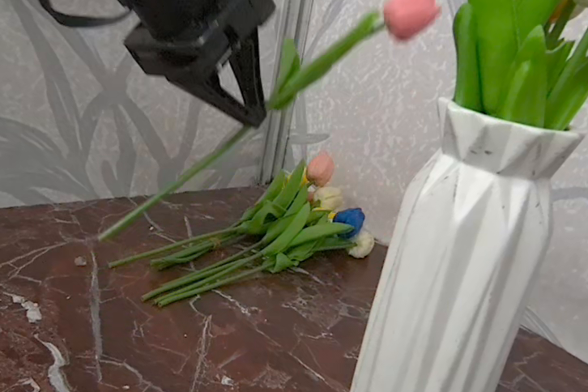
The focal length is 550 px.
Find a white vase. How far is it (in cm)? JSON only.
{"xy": [471, 231], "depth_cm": 27.3}
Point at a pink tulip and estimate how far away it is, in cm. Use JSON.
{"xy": [320, 170], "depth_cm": 74.8}
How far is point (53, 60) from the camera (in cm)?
70.8
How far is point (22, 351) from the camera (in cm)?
43.3
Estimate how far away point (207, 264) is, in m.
0.613
